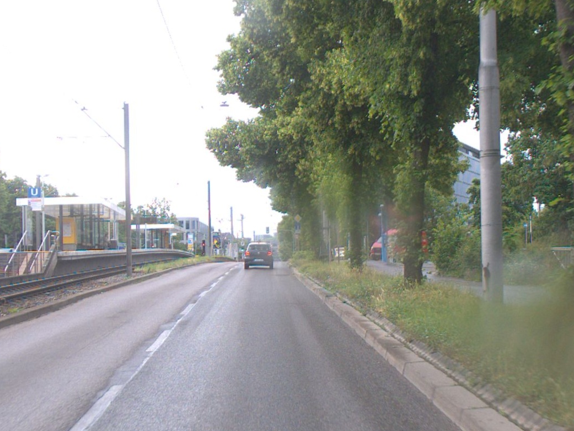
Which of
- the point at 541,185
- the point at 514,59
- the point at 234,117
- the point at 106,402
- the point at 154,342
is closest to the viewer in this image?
the point at 106,402

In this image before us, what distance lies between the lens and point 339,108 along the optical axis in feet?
91.8

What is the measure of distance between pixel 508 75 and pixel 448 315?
5535mm

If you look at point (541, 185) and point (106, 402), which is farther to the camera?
point (541, 185)

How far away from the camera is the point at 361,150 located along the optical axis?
29.2 m

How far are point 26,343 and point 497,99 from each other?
9059 mm

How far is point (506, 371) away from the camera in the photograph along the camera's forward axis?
8.17 metres

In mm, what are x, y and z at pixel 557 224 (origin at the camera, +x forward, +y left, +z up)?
(69673, -21063, -669)

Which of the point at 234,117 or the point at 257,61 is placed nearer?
the point at 257,61

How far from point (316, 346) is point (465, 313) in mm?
2714

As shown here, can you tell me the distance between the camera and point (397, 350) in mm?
11517

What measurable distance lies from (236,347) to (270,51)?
54.7 ft

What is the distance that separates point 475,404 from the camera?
25.4 ft

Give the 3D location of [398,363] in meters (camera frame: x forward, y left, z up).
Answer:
(10.94, -1.37, -1.73)

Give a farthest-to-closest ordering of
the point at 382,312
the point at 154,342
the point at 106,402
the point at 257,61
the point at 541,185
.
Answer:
1. the point at 541,185
2. the point at 257,61
3. the point at 382,312
4. the point at 154,342
5. the point at 106,402

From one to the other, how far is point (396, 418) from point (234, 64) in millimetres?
23764

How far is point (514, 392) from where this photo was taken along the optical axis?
7561 millimetres

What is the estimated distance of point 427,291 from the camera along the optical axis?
59.2 ft

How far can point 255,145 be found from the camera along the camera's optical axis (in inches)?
1958

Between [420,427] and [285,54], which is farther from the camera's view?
[285,54]

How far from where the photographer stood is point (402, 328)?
1302cm

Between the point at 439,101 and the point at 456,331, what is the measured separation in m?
8.73

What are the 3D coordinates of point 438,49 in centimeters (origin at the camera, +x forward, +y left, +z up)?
(1990, -336, 350)
